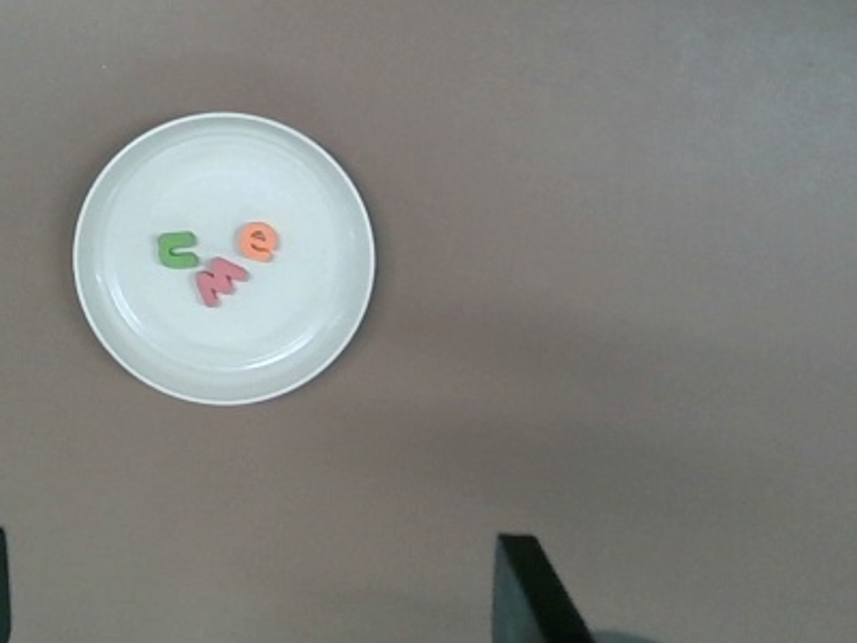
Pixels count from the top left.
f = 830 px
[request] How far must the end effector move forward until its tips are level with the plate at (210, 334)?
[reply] 0.412 meters
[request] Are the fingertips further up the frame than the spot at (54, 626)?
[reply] yes
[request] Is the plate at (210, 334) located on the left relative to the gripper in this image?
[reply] yes
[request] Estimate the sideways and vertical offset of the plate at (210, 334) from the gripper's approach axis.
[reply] left by 0.057 meters, down by 0.046 meters
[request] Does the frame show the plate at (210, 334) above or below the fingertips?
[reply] above
